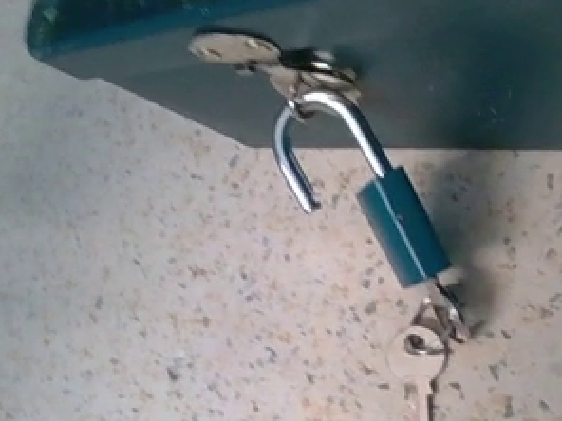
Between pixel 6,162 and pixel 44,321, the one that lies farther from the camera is pixel 6,162.
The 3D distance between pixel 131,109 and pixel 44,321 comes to 10 centimeters.
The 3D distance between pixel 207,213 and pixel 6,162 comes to 20 centimeters.
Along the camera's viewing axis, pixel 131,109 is 32 centimeters out.
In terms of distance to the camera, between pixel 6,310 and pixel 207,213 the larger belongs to pixel 6,310.
